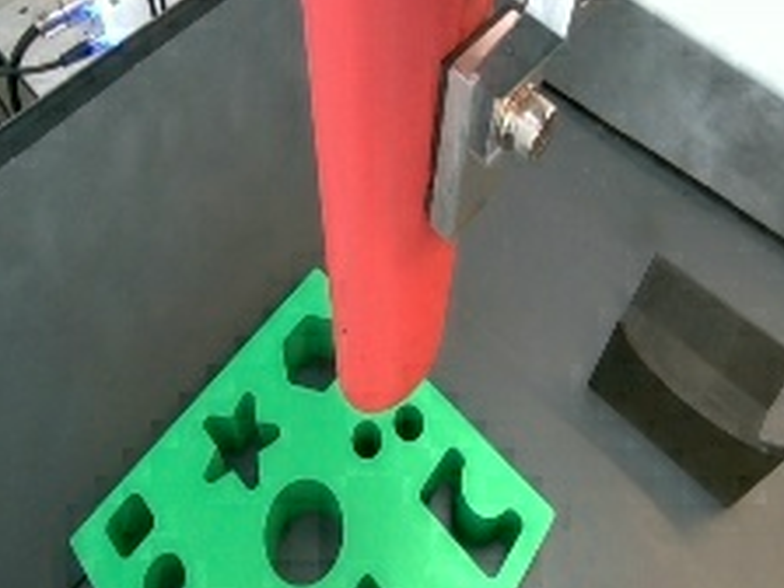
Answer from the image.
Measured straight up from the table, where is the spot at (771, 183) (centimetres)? 3.1 cm
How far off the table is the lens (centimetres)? 41.7 cm
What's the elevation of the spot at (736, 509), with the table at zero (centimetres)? 0.0 cm
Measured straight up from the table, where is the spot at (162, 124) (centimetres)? 13.4 cm
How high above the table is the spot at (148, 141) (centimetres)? 13.2 cm
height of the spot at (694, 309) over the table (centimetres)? 2.6 cm
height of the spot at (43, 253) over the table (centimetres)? 12.4 cm
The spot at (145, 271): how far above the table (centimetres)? 8.8 cm
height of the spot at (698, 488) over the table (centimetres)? 0.0 cm
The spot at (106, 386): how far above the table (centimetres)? 5.9 cm
